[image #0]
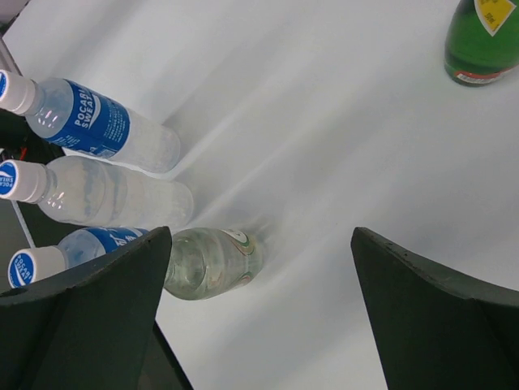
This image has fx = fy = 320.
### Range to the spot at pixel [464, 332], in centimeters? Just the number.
6.7

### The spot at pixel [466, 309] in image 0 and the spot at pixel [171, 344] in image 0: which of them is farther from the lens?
spot at pixel [171, 344] in image 0

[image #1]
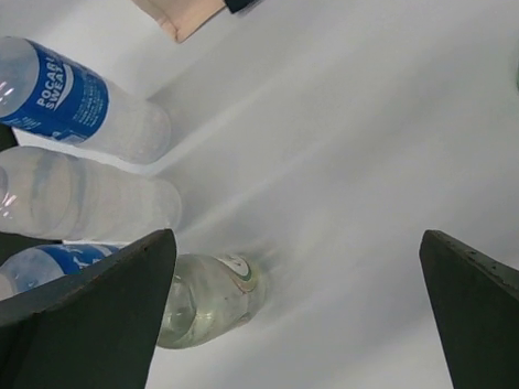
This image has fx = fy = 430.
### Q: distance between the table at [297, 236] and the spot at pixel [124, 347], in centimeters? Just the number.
28.4

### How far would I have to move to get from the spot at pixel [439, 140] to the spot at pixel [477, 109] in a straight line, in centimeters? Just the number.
4.0

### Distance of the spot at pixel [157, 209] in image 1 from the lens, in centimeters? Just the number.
40.0

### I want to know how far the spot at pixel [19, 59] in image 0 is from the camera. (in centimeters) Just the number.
58.4

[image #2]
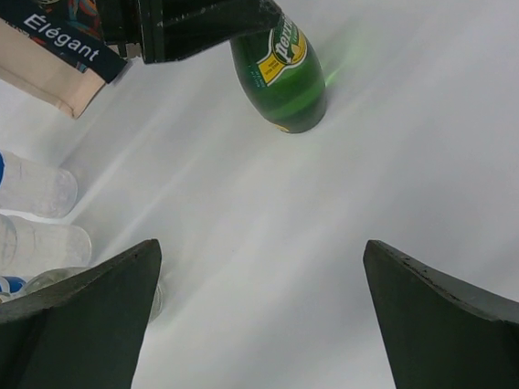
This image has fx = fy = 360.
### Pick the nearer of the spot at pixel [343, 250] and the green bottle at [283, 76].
green bottle at [283, 76]

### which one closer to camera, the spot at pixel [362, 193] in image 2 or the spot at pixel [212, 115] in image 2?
spot at pixel [362, 193] in image 2

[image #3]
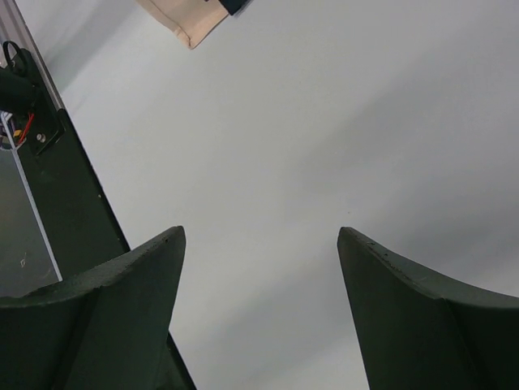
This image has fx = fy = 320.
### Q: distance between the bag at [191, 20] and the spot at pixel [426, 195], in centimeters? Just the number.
34.9

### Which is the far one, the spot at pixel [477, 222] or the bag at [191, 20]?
bag at [191, 20]

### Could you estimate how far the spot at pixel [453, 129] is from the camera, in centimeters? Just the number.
29.1

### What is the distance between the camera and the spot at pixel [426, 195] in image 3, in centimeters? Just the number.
29.5

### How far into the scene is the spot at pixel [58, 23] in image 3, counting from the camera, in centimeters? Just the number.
53.2

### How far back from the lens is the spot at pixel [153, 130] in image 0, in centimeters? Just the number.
38.5

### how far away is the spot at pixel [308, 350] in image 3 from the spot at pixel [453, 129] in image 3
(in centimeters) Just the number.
25.7

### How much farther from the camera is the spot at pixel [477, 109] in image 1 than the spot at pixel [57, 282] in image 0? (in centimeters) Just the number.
26.3

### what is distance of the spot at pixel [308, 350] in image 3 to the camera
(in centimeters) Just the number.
32.2

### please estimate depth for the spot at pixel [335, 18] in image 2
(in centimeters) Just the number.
38.0

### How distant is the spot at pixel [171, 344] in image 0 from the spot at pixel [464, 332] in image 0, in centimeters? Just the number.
39.8

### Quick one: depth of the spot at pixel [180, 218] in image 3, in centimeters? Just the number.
39.8

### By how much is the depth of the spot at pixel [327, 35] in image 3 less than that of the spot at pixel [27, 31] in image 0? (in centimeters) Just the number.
24.0

